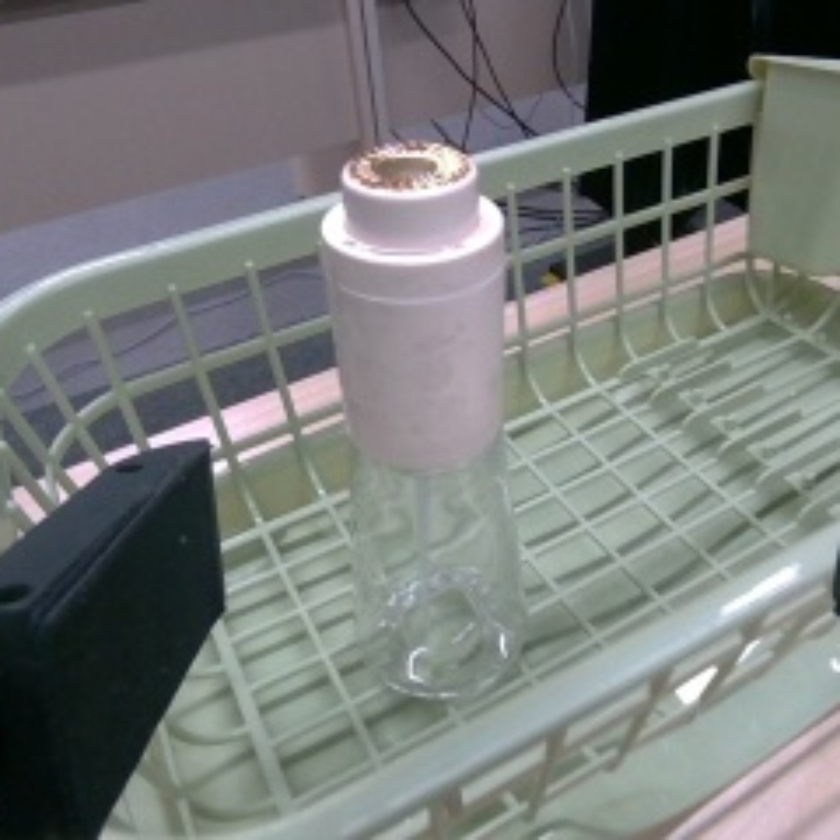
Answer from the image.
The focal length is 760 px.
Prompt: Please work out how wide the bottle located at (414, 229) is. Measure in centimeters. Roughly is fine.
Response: roughly 4 centimeters

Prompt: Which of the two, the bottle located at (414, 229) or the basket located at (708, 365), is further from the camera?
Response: the basket

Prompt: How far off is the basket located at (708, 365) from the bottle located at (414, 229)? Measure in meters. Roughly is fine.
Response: roughly 0.27 meters

